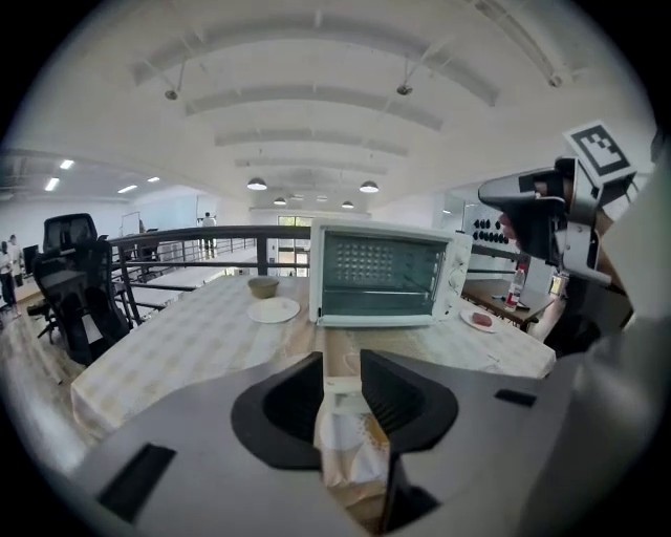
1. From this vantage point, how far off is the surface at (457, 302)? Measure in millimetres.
379 mm
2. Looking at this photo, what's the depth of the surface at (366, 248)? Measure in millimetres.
384 mm
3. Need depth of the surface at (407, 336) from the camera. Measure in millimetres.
358 mm
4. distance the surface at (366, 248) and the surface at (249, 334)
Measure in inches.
13.7 in
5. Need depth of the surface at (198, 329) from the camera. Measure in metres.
0.306 m
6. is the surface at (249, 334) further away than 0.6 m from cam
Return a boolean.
false
